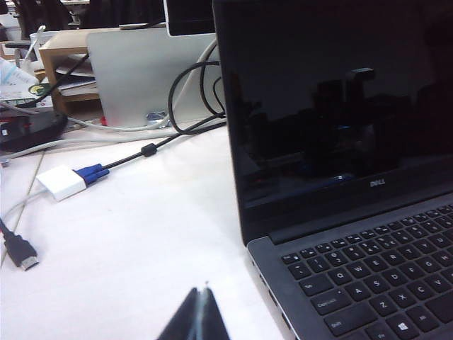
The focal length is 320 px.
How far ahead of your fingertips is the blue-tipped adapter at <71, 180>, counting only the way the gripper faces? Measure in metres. 0.284m
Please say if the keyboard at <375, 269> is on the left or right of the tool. right
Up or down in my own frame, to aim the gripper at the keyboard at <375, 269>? down
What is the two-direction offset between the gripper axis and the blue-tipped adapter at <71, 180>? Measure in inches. left 7.7in / down 5.1in
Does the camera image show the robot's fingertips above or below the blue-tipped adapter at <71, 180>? below
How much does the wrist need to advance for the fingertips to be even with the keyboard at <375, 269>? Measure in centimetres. 13.7cm
